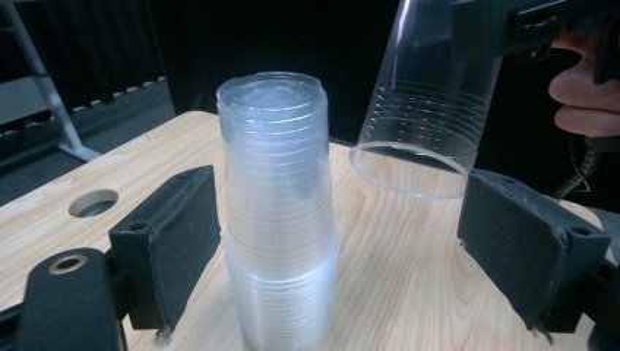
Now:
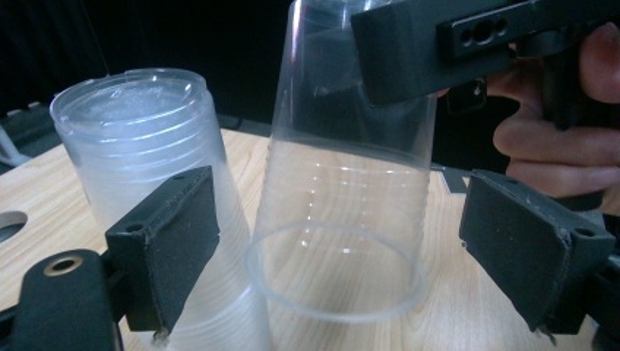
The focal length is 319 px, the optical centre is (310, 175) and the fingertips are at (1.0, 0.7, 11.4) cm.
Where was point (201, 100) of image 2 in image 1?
[320, 100]
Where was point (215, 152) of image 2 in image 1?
[323, 143]
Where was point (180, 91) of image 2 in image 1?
[304, 91]
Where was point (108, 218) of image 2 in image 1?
[240, 185]
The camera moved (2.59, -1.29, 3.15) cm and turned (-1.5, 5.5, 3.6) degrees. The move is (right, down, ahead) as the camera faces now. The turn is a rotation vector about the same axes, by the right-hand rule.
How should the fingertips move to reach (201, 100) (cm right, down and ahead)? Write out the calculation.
Same point in image 1: (320, 100)
Lens distortion: small
Without the rotation = (320, 100) rotated by (1.5, -5.5, -3.6) degrees = (284, 91)
Disparity in x = 284 - 201 = 83 px
Pixels from centre = 284 - 310 = -26 px
Depth = (focal length * move right - pixels from centre * move ahead) / disparity = (319 * 2.59 - (-26) * 3.15) / 83 = (826.21 - (-81.9)) / 83 = 908.11 / 83 = 10.9 cm
Right of the camera = (x - centre x) * depth / focal length = (201 - 310) * 10.9 / 319 = -3.7 cm
Down from the camera = (y - centre y) * depth / focal length = (100 - 175) * 10.9 / 319 = -2.6 cm
From the fingertips = (right, down, depth) - fingertips = (-3.7, -2.6, 10.9) - (1.0, 0.7, 11.4) = (-4.7, -3.3, -0.5) cm
Between the fingers? no
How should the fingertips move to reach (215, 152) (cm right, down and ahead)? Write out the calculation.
Same point in image 1: (323, 143)
Lens distortion: small
Without the rotation = (323, 143) rotated by (1.5, -5.5, -3.6) degrees = (290, 135)
Disparity in x = 290 - 215 = 75 px
Pixels from centre = 290 - 310 = -20 px
Depth = (focal length * move right - pixels from centre * move ahead) / disparity = (319 * 2.59 - (-20) * 3.15) / 75 = (826.21 - (-63)) / 75 = 889.21 / 75 = 11.9 cm
Right of the camera = (x - centre x) * depth / focal length = (215 - 310) * 11.9 / 319 = -3.5 cm
Down from the camera = (y - centre y) * depth / focal length = (152 - 175) * 11.9 / 319 = -0.9 cm
From the fingertips = (right, down, depth) - fingertips = (-3.5, -0.9, 11.9) - (1.0, 0.7, 11.4) = (-4.5, -1.6, 0.5) cm
Between the fingers? maybe
